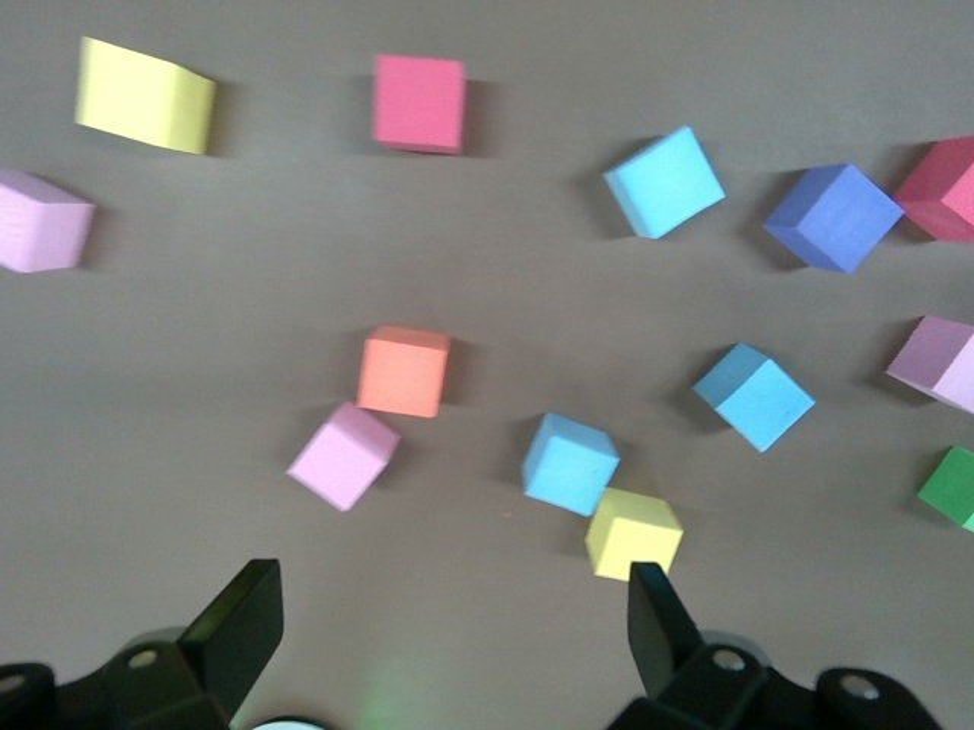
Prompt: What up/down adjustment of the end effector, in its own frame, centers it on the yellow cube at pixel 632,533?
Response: 11.3 cm down

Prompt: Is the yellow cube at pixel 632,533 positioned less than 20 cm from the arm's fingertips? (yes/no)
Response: no

